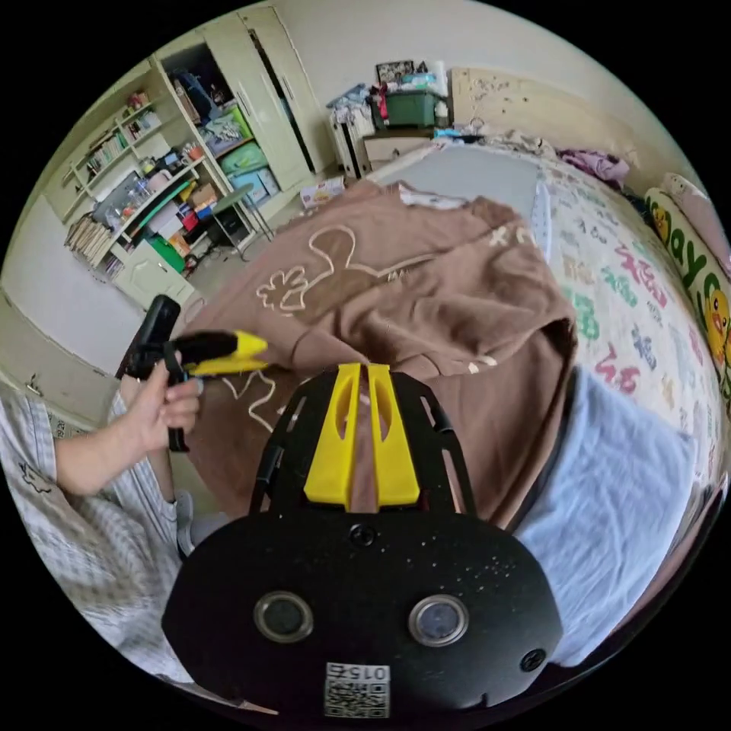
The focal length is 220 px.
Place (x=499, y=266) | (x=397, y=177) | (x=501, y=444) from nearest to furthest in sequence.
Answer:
(x=501, y=444), (x=499, y=266), (x=397, y=177)

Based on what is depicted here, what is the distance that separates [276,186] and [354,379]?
231.6 centimetres

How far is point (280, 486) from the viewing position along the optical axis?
0.200 ft

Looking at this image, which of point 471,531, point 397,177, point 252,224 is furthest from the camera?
point 252,224

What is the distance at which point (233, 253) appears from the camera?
1.455 meters

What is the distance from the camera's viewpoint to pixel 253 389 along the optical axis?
9.79 inches

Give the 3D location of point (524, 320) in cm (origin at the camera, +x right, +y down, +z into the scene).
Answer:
(16.6, -5.3, 19.0)

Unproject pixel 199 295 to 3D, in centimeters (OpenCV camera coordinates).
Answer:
(-133.1, -59.4, 134.7)

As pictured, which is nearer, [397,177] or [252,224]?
[397,177]

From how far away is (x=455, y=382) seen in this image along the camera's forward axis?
21.1 cm

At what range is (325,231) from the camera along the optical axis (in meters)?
0.382

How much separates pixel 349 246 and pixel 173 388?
0.341 metres

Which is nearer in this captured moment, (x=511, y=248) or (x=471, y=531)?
(x=471, y=531)

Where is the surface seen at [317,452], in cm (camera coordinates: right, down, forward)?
(-1.7, 2.9, 7.2)

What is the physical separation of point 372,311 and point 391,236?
0.590 feet

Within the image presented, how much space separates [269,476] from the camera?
2.55 inches

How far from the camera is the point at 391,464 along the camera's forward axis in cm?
6.9

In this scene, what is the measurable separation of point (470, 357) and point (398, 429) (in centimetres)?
15.6

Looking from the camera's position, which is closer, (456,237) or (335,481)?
(335,481)

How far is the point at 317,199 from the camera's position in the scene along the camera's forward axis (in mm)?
1364

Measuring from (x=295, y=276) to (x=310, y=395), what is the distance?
0.310 meters

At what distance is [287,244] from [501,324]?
43.0 centimetres

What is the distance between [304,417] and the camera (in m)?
0.085
